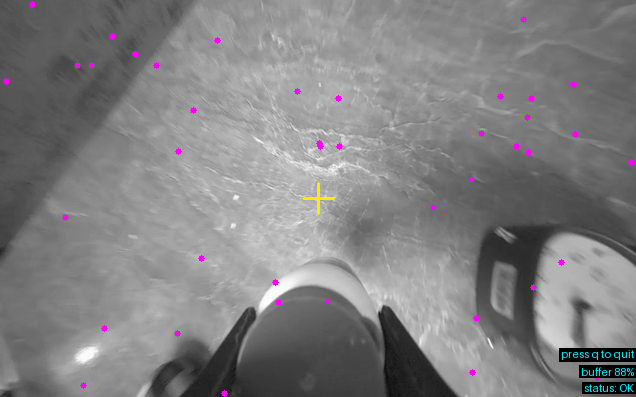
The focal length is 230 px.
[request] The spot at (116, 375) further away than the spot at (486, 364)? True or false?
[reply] true
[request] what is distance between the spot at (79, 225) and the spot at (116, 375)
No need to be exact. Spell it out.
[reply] one hundred eighty-two millimetres
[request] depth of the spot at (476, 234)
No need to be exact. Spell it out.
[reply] one hundred ninety-eight millimetres
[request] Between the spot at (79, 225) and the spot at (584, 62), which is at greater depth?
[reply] the spot at (79, 225)
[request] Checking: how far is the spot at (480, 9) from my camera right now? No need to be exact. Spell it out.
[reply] two hundred twenty-six millimetres
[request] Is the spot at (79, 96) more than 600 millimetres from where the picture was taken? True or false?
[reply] false
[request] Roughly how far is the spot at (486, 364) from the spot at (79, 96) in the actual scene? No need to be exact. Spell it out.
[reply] five hundred sixty-nine millimetres
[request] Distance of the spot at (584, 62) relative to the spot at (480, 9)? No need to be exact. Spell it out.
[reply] ninety-nine millimetres
